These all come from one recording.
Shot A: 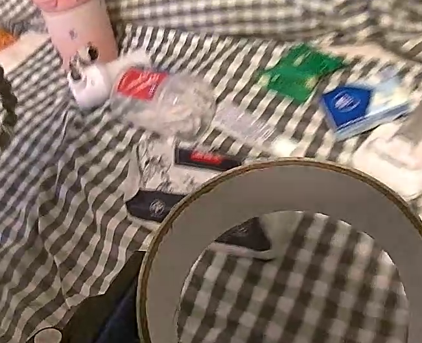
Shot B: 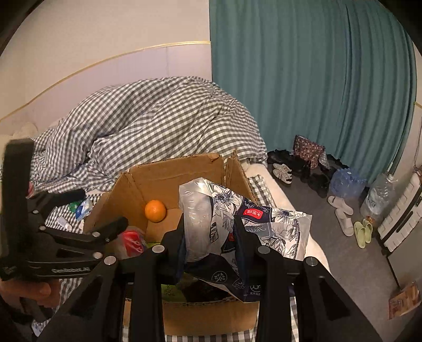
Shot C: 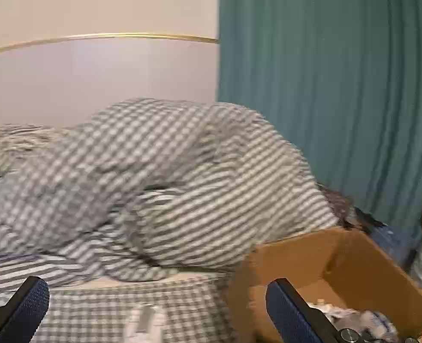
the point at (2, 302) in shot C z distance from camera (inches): 14
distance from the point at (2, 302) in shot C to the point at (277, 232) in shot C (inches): 24
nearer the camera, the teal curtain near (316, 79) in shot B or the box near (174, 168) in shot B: box
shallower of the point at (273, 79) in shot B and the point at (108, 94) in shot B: point at (108, 94) in shot B
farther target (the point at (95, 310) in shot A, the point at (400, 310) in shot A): point at (400, 310) in shot A
